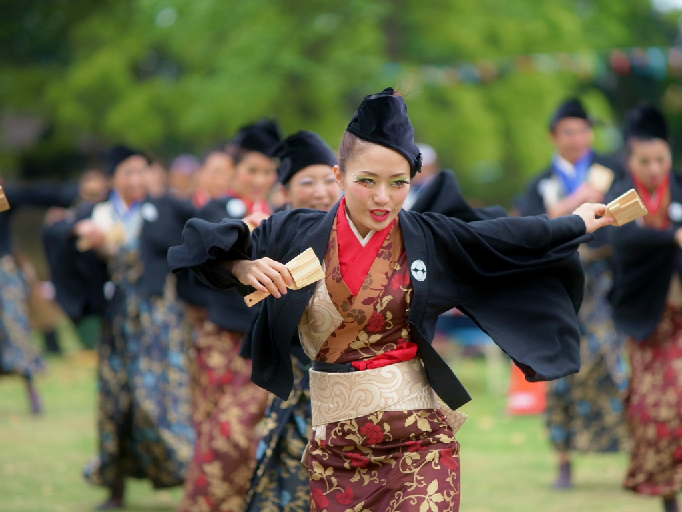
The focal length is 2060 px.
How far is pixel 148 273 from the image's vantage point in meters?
13.9

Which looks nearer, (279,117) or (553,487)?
(553,487)

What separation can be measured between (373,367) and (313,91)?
23331 millimetres

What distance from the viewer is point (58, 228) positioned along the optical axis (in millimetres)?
14789

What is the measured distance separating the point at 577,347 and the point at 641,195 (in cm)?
438

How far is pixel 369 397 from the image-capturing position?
23.6ft

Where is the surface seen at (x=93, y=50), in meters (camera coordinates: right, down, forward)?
(-4.25, -3.53, 35.47)

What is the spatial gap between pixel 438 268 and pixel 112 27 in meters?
28.3

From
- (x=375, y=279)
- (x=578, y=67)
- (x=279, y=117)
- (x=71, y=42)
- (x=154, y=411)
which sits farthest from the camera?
(x=71, y=42)

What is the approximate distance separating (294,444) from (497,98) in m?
22.4

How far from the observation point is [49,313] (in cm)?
2725

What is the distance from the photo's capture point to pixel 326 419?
7.42 metres

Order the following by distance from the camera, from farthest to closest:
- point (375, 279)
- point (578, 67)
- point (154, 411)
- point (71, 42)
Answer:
point (71, 42), point (578, 67), point (154, 411), point (375, 279)

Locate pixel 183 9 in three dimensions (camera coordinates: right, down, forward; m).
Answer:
(-2.27, -3.56, 29.80)

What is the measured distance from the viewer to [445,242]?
739 centimetres

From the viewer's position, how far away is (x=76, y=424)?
1944 cm

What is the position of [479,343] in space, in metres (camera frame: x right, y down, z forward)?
(1.60, 1.01, 23.92)

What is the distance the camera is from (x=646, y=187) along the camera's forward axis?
11.9m

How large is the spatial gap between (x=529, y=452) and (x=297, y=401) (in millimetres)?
7503

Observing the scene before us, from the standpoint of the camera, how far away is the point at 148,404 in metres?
13.6

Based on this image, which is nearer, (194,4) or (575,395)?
(575,395)

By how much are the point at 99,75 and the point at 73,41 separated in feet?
9.25

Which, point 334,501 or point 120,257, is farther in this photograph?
point 120,257
